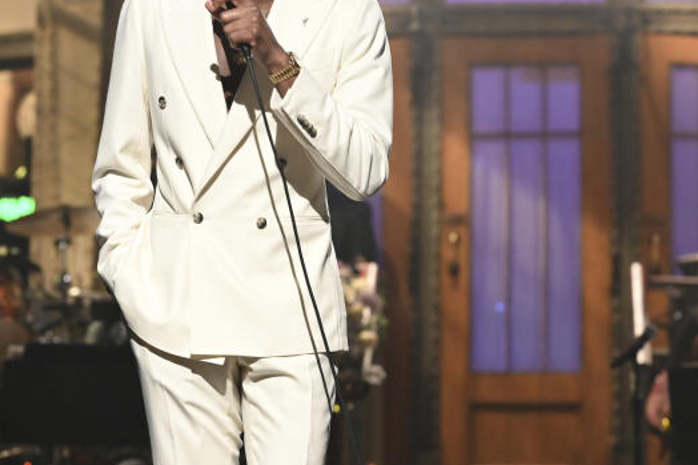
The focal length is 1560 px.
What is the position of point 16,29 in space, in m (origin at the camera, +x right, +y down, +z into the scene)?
(-1.88, -1.15, 8.74)

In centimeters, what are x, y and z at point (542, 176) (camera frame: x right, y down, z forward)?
(106, -31, 864)

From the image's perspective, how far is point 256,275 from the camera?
2.21 meters

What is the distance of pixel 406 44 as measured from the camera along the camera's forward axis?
341 inches

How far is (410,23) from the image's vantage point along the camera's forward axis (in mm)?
8616

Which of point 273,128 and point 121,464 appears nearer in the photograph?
point 273,128

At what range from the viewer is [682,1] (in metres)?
8.63

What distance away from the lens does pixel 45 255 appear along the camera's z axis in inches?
302

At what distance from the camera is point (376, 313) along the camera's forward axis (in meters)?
6.26

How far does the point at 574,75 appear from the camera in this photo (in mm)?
8648

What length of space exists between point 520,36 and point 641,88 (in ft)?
2.34

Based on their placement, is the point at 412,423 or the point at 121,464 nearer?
the point at 121,464

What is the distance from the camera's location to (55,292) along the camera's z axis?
6.99 meters

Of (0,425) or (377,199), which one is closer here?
(0,425)

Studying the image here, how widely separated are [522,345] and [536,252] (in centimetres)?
52

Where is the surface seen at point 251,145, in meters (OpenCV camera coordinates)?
(-0.14, -0.13, 2.25)

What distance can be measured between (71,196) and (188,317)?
18.1 feet

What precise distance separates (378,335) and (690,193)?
262 centimetres

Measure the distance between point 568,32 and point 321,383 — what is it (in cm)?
665

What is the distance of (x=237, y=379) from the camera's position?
7.38 ft

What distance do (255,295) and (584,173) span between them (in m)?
6.56

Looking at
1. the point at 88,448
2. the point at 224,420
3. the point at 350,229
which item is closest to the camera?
the point at 224,420

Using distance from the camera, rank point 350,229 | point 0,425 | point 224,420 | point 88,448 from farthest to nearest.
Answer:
point 350,229 → point 88,448 → point 0,425 → point 224,420
